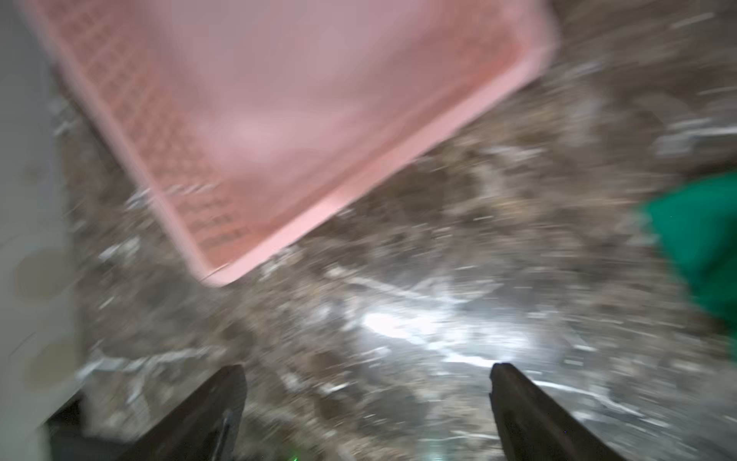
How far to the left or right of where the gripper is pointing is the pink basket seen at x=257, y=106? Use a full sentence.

To line the gripper up with the pink basket seen at x=257, y=106, it needs to move 3.9 in to the left.

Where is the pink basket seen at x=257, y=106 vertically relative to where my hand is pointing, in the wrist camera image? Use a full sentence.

Relative to where the jaws point in the wrist view, the pink basket seen at x=257, y=106 is 3.0 in up.

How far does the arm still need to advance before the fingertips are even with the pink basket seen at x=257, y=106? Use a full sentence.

Measured along the approach axis, the fingertips are short of the pink basket seen at x=257, y=106 by 7.8 in.

